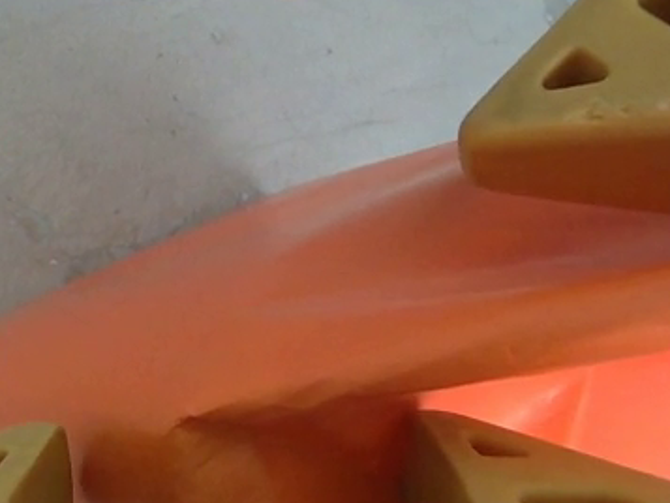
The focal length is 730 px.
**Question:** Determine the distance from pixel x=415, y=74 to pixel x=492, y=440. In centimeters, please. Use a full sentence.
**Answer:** The real-world distance between pixel x=415, y=74 and pixel x=492, y=440 is approximately 28.6 cm.

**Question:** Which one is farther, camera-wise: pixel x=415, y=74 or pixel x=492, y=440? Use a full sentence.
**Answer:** Out of pixel x=415, y=74 and pixel x=492, y=440, the one further from the camera is pixel x=415, y=74.

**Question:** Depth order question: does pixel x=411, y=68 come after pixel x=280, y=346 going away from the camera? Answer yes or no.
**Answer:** yes

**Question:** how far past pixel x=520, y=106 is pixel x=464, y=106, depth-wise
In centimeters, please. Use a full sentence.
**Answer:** Relative to the camera, pixel x=464, y=106 is deeper than pixel x=520, y=106 by 29.1 cm.

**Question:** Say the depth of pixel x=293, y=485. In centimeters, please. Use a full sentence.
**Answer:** From where the picture was taken, pixel x=293, y=485 is about 8.5 cm away.

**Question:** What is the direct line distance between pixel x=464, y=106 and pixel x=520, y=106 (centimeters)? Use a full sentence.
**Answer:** The straight-line distance between pixel x=464, y=106 and pixel x=520, y=106 is 30.0 cm.

